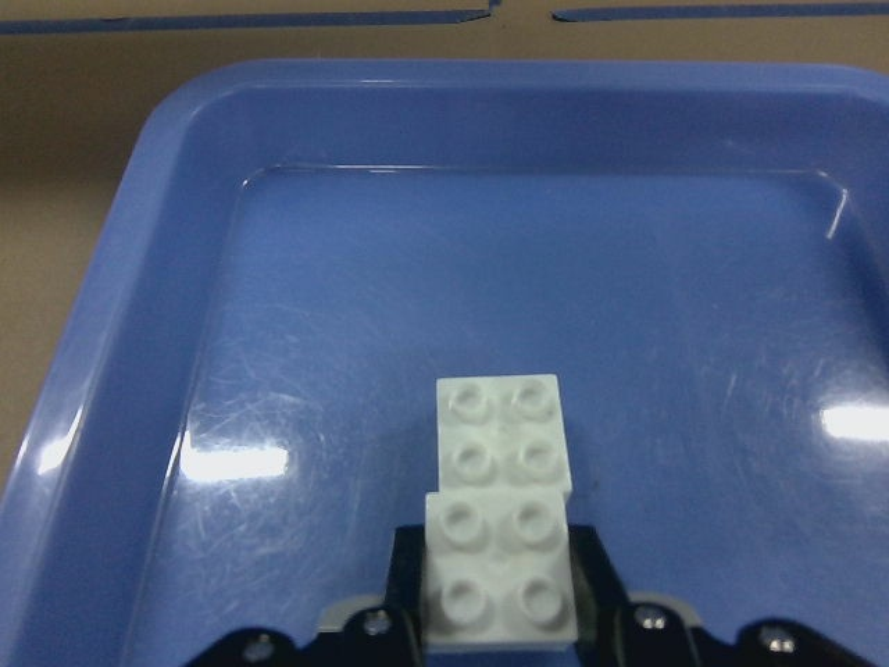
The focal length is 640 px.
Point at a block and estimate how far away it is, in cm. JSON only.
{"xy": [502, 430], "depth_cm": 16.2}
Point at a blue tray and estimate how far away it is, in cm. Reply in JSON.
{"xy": [335, 236], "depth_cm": 22.4}
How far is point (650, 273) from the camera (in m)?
0.214
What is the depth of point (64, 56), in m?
0.282
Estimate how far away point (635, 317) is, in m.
0.205
